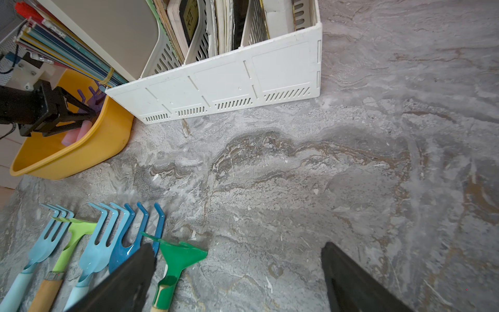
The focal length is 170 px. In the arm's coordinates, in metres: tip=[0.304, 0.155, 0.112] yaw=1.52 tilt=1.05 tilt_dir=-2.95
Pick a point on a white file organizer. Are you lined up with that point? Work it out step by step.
White file organizer: pixel (267, 73)
Where the gripper would land, going straight down: (278, 259)
Offset right in the picture: about 0.018 m (as if seen from straight overhead; perspective puts the point's pixel left of the landing spot)
Offset up in the picture: about 0.189 m
Picture right, in the arm's axes = (cos(yaw), sin(yaw)) = (cos(1.52), sin(1.52)) = (0.051, 0.999)
Picture up, in the arm's axes = (-sin(yaw), cos(yaw)) = (-0.999, 0.051)
Move = offset right * picture right + offset up * picture up = 0.018 * (0.051, 0.999) + 0.189 * (-0.999, 0.051) = (-0.188, 0.028) m
Target = tip + move = (0.304, 0.155) + (-0.188, 0.028) = (0.116, 0.183) m
Length of the move = sqrt((-0.188)^2 + 0.028^2) = 0.190 m
Lined up (within 0.02 m)? 0.190 >= 0.02, so no
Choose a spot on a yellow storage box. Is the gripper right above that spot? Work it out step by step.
Yellow storage box: pixel (45, 159)
Where the gripper would land, going straight down: (278, 259)
Offset right in the picture: about -0.383 m
Offset up in the picture: about 0.140 m
Picture right, in the arm's axes = (cos(yaw), sin(yaw)) = (cos(1.52), sin(1.52)) = (0.051, 0.999)
Picture up, in the arm's axes = (-sin(yaw), cos(yaw)) = (-0.999, 0.051)
Move = offset right * picture right + offset up * picture up = -0.383 * (0.051, 0.999) + 0.140 * (-0.999, 0.051) = (-0.159, -0.375) m
Target = tip + move = (0.304, 0.155) + (-0.159, -0.375) = (0.145, -0.220) m
Length of the move = sqrt((-0.159)^2 + (-0.375)^2) = 0.407 m
Lined up (within 0.02 m)? 0.407 >= 0.02, so no
